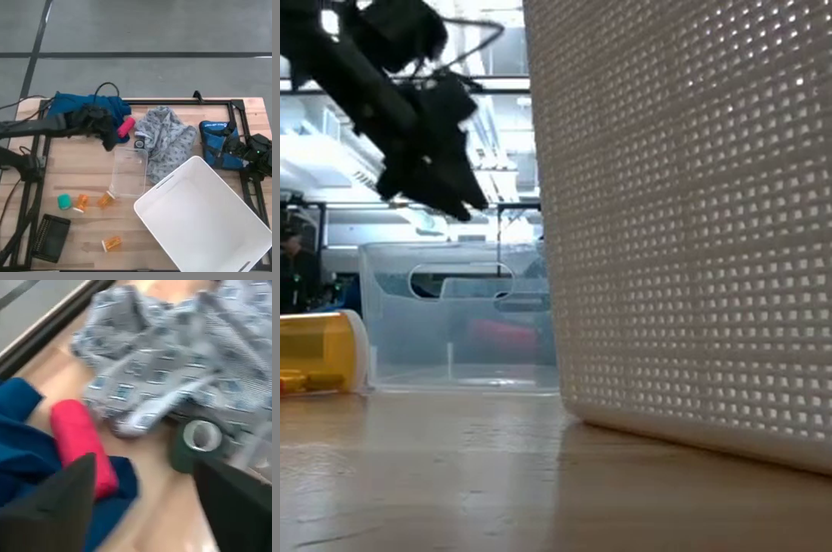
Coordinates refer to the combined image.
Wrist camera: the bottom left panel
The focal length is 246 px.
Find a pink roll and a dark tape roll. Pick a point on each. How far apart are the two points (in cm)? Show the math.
Pink roll: at (81, 443), depth ≈ 23.5 cm
Dark tape roll: at (201, 438), depth ≈ 23.3 cm
Difference across the image ≈ 11.5 cm
Depth difference = 23.5 - 23.3 = 0.2 cm
Straight-line distance = sqrt(difference across the image^2 + depth difference^2) = sqrt(11.5^2 + 0.2^2) = 11.5 cm
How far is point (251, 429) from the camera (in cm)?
22.9
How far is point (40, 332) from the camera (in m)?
0.334
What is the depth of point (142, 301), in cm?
30.6
